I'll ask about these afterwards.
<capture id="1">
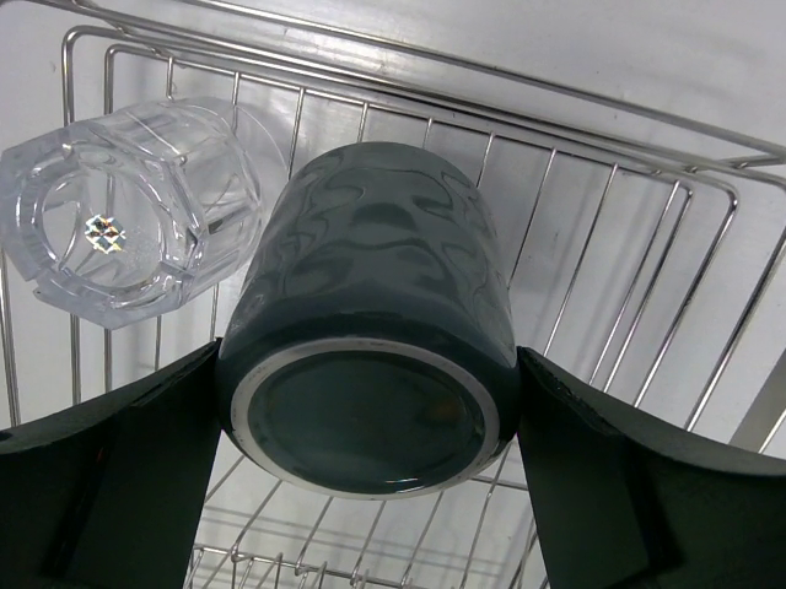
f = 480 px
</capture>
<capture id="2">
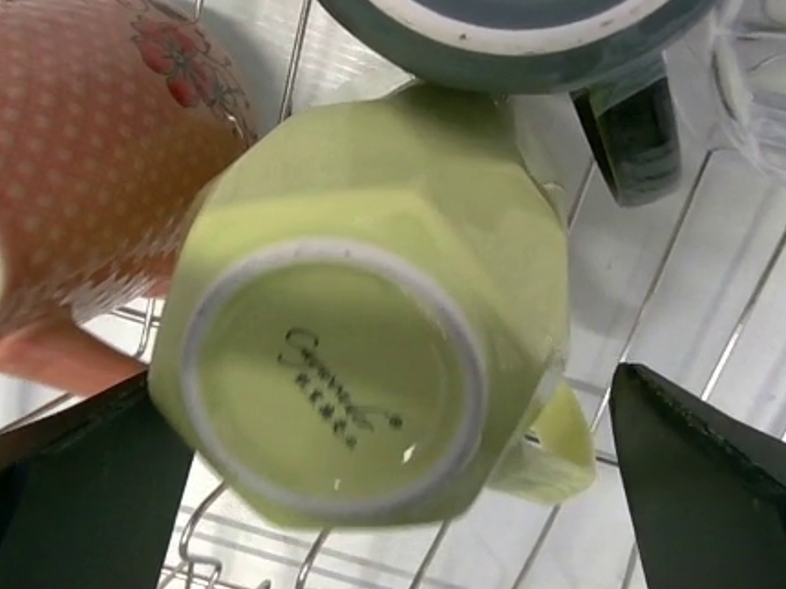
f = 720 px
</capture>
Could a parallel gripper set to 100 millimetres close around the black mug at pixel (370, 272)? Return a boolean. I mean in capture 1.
true

